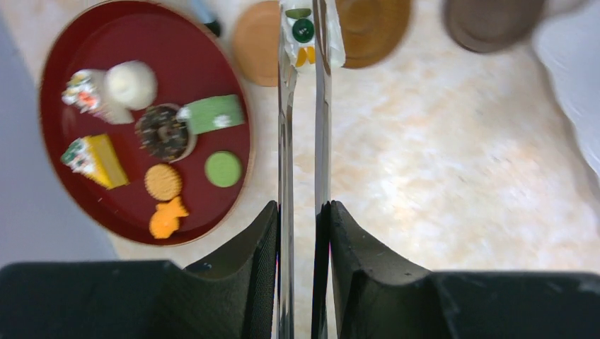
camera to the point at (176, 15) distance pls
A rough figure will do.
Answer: The camera is separated from the point at (176, 15) by 0.34 meters.
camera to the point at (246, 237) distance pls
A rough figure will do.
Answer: The camera is separated from the point at (246, 237) by 0.10 meters.
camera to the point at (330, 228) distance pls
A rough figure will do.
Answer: The camera is separated from the point at (330, 228) by 0.13 meters.
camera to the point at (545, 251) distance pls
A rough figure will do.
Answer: The camera is separated from the point at (545, 251) by 0.33 meters.
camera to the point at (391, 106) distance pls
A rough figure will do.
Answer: The camera is separated from the point at (391, 106) by 0.33 meters.
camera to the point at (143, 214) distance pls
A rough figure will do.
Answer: The camera is separated from the point at (143, 214) by 0.43 meters.
